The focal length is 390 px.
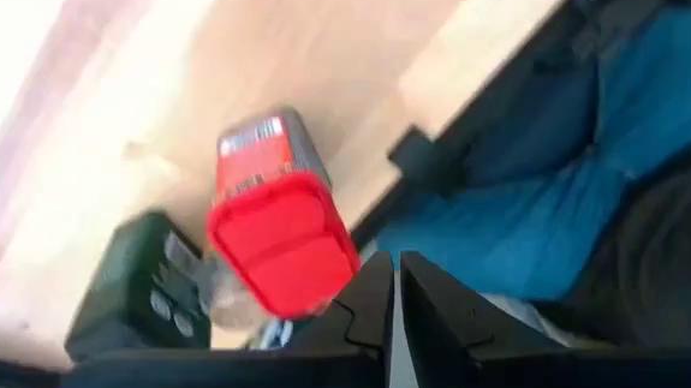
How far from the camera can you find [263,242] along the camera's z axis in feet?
0.491

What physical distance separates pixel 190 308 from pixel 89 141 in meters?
0.097

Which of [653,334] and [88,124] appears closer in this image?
[88,124]

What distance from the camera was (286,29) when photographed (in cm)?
18.8

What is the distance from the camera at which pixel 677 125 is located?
0.497 metres

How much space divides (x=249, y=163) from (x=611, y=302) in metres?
0.553

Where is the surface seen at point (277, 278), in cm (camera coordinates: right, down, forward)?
(-2.8, 3.5, 16.0)

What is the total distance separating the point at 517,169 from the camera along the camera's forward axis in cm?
57.3

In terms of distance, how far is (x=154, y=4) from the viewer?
0.564 ft

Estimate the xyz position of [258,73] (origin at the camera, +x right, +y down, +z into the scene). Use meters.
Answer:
(-0.043, -0.060, 0.196)

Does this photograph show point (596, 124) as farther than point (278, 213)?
Yes

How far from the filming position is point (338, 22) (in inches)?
7.53

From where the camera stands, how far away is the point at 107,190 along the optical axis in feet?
0.689

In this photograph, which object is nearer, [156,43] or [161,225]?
[156,43]

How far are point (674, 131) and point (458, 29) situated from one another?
1.559ft

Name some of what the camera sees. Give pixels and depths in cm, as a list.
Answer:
- red-lidded box (272, 227): 14.8 cm

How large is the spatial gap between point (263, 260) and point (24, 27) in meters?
0.141

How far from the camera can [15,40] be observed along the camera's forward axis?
16.8 centimetres
